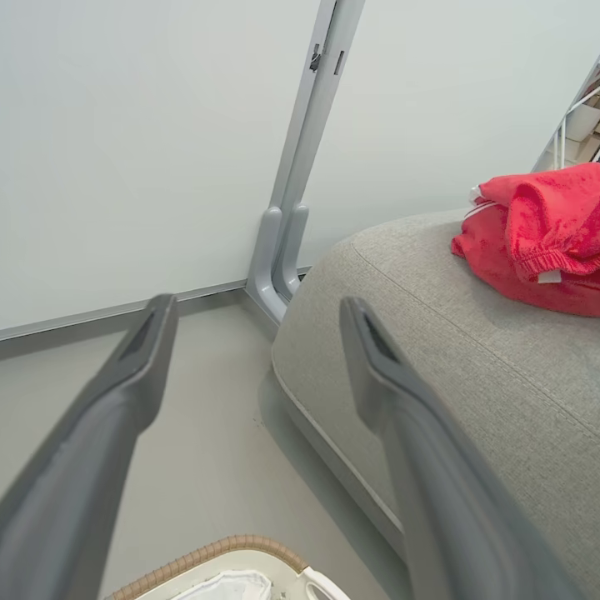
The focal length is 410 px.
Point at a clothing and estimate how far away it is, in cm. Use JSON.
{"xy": [566, 240], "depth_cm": 33.3}
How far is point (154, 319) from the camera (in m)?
0.093
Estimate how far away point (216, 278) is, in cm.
76.1
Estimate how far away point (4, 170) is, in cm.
45.7
